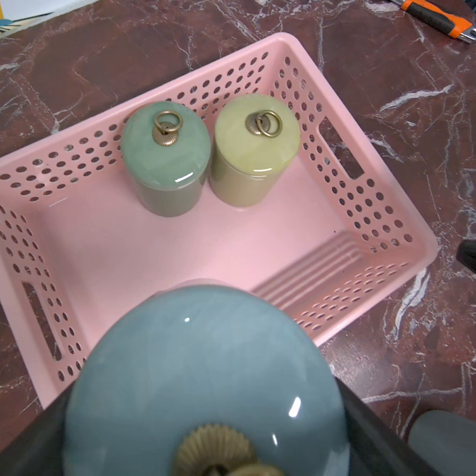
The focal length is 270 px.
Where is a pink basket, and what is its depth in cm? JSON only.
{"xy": [2, 231], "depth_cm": 22.6}
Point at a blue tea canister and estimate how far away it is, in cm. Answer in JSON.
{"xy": [202, 370], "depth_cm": 6.6}
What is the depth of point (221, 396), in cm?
6.3
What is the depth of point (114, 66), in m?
0.35
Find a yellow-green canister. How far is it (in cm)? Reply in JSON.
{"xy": [253, 148], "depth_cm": 23.3}
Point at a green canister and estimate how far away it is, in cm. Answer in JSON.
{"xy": [166, 156], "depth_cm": 22.6}
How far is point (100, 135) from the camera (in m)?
0.26
